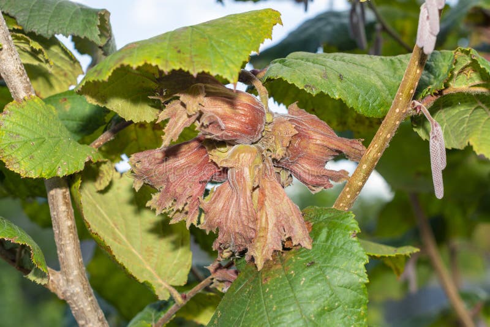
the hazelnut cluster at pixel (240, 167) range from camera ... 28 centimetres
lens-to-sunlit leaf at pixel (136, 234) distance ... 36 centimetres
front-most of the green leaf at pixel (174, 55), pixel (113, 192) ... the green leaf at pixel (174, 55)
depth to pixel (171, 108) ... 27 centimetres
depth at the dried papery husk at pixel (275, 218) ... 28 centimetres
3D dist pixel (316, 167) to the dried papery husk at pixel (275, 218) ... 3 centimetres
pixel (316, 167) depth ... 29 centimetres
